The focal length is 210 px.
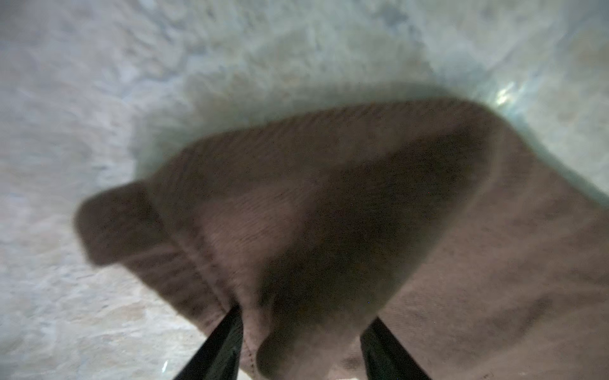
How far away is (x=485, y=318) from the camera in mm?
114

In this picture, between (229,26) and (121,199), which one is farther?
(121,199)

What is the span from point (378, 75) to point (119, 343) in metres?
0.17

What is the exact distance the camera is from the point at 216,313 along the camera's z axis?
0.325 feet

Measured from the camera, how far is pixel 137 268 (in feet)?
0.26

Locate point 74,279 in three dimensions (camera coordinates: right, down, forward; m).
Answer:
(-0.087, 0.030, 0.082)

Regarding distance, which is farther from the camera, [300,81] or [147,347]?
[147,347]

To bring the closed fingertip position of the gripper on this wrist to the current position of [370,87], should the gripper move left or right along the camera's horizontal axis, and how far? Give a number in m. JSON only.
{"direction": "right", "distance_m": 0.016}

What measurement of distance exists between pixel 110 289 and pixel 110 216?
0.143 feet

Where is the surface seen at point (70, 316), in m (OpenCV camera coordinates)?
(-0.106, 0.052, 0.099)

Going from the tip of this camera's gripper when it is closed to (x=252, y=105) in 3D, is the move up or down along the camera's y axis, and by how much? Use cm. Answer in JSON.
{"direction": "up", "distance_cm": 7.0}

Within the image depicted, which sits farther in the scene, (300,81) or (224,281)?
(224,281)

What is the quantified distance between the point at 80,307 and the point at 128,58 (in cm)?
11.0

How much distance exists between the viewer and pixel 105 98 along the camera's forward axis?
46 mm

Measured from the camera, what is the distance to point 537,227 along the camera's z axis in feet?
0.25

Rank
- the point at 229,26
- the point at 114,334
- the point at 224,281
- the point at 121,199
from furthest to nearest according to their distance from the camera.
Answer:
the point at 114,334, the point at 224,281, the point at 121,199, the point at 229,26

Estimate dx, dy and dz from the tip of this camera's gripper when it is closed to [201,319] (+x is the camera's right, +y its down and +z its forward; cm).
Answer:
(-4.7, 0.5, 0.9)

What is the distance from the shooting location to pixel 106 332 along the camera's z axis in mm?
110

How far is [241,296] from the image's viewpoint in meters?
0.09

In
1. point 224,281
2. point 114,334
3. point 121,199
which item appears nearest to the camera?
point 121,199

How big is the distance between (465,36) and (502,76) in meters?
0.01

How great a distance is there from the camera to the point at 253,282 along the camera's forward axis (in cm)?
8.5

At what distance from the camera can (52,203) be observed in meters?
0.06

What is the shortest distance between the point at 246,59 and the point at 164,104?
0.068 feet

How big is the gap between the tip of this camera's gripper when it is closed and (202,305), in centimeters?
4.3

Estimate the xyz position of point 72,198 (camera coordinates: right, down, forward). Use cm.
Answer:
(-6.4, 0.1, 6.0)

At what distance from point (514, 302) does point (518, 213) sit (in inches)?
2.50
